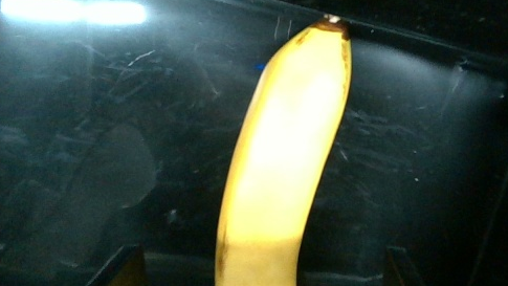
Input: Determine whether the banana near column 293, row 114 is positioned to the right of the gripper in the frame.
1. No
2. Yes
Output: 2.
